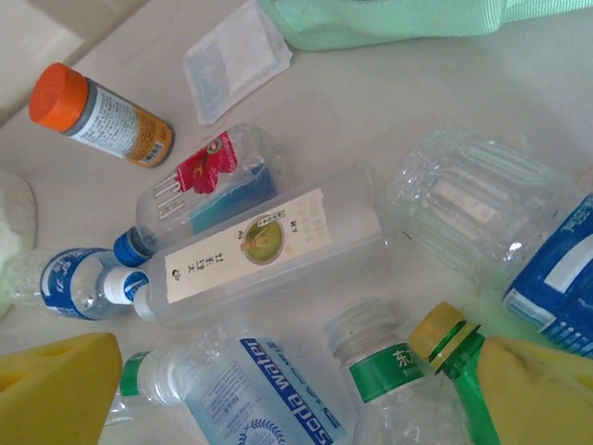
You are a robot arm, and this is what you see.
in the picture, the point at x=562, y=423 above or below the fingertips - below
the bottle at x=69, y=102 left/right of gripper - left
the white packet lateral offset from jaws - left: 5 centimetres
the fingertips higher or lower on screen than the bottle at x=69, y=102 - lower
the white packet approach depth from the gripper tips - 29 centimetres
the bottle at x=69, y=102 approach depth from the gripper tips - 22 centimetres
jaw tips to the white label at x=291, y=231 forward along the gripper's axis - 11 centimetres
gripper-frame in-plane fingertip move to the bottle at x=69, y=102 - left: 18 centimetres, up: 3 centimetres
